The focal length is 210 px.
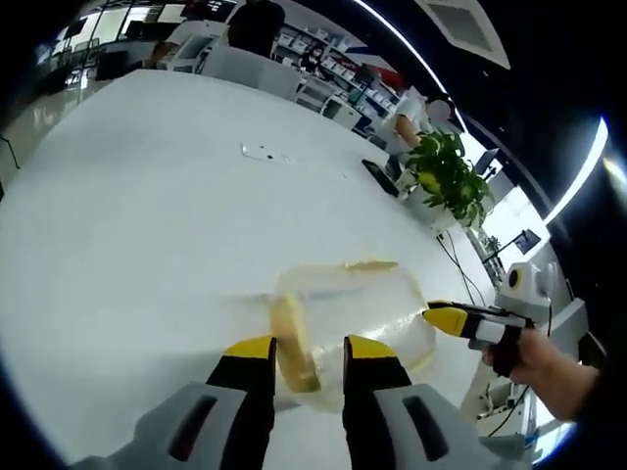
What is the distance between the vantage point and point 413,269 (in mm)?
411

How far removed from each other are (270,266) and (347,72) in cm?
523.7

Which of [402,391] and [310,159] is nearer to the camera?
[402,391]

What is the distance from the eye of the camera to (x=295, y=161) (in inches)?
15.95

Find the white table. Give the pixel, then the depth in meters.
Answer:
(147, 215), 0.168 meters

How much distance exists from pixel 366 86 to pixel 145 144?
4813mm

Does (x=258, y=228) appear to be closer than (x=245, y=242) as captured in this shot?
No

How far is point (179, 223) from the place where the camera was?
0.187 metres

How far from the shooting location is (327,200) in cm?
37.5

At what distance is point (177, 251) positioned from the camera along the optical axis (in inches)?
6.70

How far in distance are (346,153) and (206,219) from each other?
57.0cm

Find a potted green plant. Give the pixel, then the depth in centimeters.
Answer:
(446,171), 53.9 centimeters

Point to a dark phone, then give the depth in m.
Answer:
(377, 176), 0.655 m

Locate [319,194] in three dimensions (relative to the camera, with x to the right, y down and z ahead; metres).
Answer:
(0.017, -0.089, 0.373)

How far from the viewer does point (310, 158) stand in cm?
45.6

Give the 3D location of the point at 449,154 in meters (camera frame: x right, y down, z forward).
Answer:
(0.448, -0.287, 0.517)

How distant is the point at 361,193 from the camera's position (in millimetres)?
495

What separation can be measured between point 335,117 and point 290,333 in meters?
3.409

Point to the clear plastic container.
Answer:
[358, 313]

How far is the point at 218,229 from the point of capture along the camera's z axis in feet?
0.696

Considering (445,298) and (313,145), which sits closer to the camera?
(445,298)

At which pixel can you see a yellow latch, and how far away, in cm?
(292, 338), 11.4 cm
